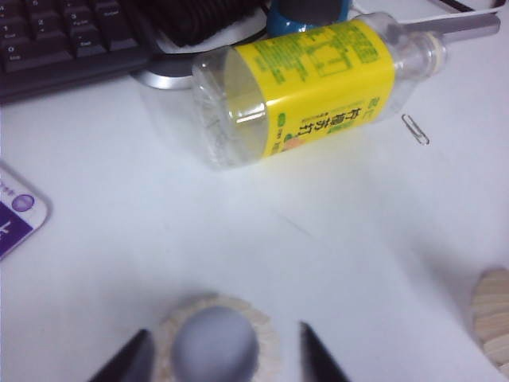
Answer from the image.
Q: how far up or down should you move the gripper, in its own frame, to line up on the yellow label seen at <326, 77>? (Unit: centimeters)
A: Up 3.9 centimeters
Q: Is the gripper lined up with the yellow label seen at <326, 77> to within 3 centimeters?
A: No
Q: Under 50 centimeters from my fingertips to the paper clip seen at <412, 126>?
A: Yes
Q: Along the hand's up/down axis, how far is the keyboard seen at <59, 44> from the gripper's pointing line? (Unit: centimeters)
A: Up 5.2 centimeters
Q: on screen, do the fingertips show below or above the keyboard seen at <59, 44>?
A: Below
